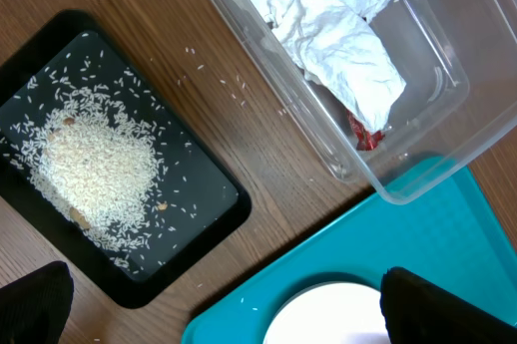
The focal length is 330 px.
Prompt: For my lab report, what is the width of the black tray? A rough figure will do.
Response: 19 cm.

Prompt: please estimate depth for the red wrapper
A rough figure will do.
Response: 33 cm.

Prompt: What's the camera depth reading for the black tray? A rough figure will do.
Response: 37 cm.

